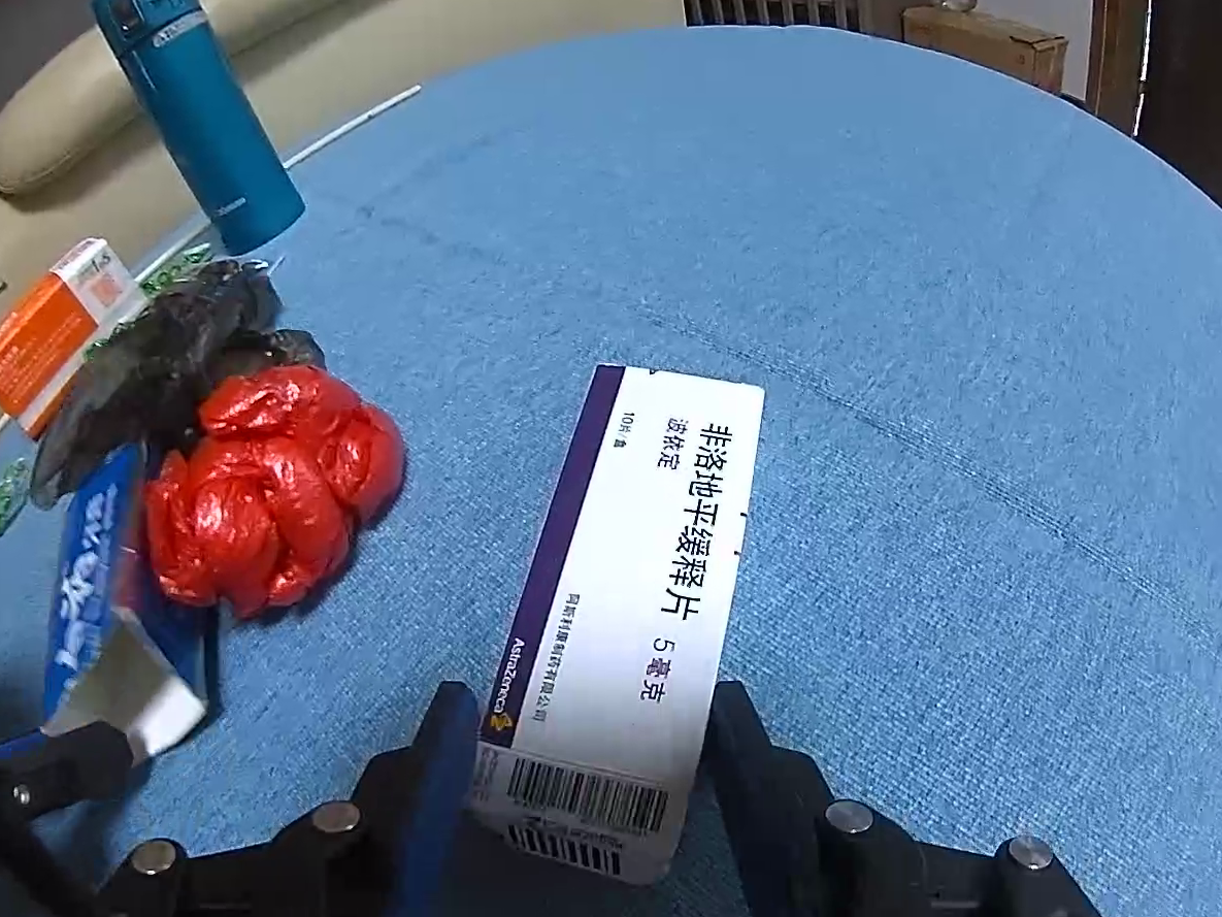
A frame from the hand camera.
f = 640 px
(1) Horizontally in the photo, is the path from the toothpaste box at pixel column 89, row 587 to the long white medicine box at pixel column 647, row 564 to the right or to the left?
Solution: right
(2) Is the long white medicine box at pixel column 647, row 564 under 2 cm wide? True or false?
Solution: false
